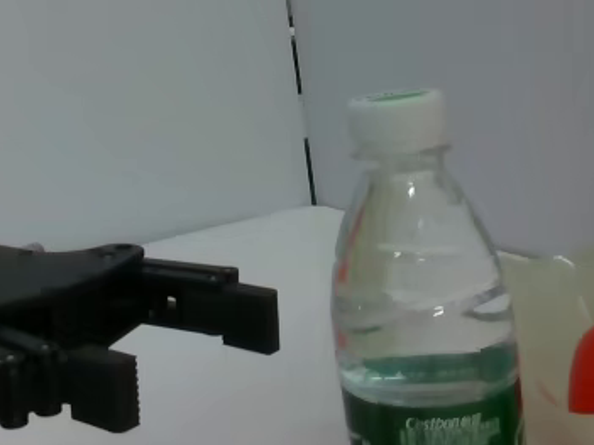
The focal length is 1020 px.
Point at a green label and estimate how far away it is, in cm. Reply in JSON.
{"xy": [467, 444], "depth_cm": 33.3}
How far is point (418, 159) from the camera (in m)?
0.339
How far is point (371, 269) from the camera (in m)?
0.344
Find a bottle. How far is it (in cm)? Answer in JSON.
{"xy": [425, 346], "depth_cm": 33.5}
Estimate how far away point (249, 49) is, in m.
0.971
